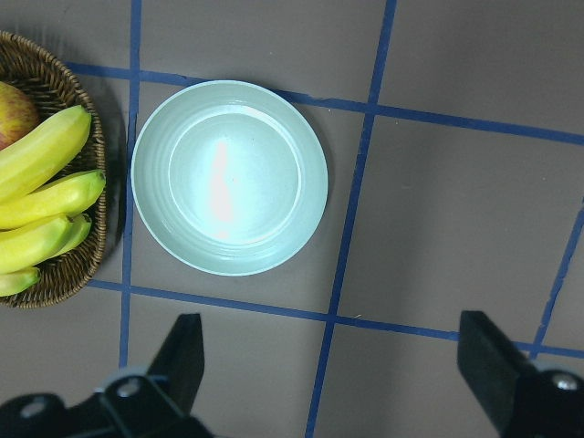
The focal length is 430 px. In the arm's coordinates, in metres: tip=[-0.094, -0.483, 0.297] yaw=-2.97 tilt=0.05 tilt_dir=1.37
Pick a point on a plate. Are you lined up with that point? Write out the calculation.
Plate: at (230, 177)
Spot straight below the gripper: (321, 186)
Error right in the picture ≈ -0.094 m
Error up in the picture ≈ 0.007 m
Picture right, in the arm's axes = (cos(yaw), sin(yaw)) = (cos(-2.97), sin(-2.97)) = (-0.985, -0.171)
Picture up, in the arm's axes = (-sin(yaw), cos(yaw)) = (0.171, -0.985)
Move = error right · picture right + error up · picture up = -0.094 · (-0.985, -0.171) + 0.007 · (0.171, -0.985) = (0.094, 0.009) m
Goal = tip + move = (-0.094, -0.483) + (0.094, 0.009) = (0.000, -0.474) m
Length of the move = √(0.094² + 0.009²) = 0.094 m
Lined up (within 0.02 m)? 0.094 ≥ 0.02, so no
